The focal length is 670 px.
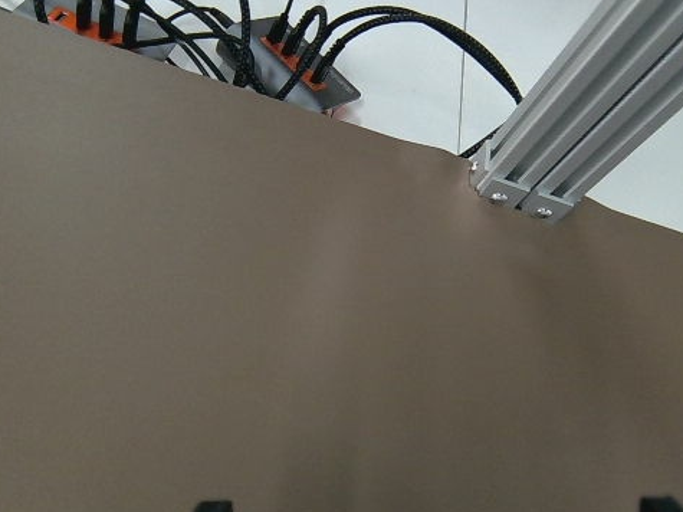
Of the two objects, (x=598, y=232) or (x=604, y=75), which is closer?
(x=604, y=75)

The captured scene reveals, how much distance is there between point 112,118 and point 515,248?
251 mm

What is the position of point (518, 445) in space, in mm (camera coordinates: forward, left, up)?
(355, -96, -102)

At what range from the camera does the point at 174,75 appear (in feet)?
1.32

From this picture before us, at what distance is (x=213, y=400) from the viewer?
0.32 m

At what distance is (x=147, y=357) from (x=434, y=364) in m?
0.15

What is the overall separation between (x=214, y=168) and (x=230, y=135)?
0.03 meters

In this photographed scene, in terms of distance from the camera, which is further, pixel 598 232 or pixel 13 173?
pixel 598 232

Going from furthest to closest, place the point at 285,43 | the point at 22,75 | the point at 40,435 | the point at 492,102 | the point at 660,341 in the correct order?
1. the point at 492,102
2. the point at 285,43
3. the point at 660,341
4. the point at 22,75
5. the point at 40,435

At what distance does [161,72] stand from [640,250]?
33.8cm

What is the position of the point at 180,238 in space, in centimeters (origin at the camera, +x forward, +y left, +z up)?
(35.4, 8.3, 0.9)

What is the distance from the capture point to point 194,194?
0.37 m

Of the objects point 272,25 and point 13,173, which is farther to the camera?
point 272,25

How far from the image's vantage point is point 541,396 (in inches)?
14.81

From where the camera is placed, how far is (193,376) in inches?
12.56

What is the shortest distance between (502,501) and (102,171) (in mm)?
268

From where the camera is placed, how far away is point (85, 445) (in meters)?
0.29

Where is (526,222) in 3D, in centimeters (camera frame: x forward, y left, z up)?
(43.7, -12.3, 2.2)

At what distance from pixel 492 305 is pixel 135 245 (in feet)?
0.67

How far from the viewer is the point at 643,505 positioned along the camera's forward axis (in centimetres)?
13.7

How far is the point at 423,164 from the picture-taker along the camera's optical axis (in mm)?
432

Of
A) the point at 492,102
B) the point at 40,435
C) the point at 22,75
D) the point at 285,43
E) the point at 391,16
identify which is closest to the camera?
the point at 40,435

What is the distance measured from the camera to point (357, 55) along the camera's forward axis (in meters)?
0.58
